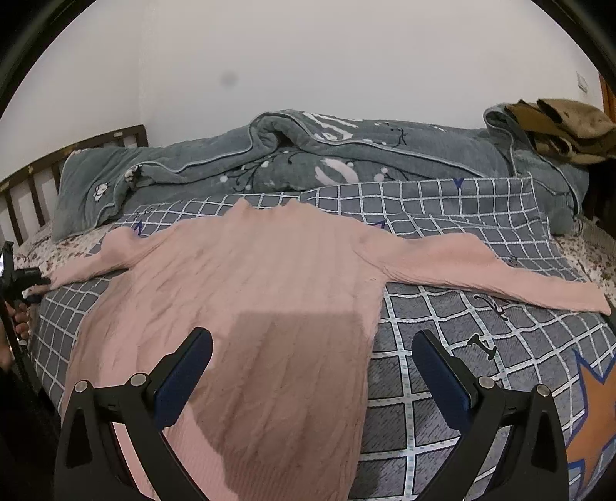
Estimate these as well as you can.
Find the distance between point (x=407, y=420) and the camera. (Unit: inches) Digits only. 4.9
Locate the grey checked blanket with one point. (x=462, y=347)
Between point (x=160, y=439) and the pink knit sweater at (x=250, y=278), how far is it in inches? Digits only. 9.0
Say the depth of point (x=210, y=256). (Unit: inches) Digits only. 12.1
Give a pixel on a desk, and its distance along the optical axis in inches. desk not found
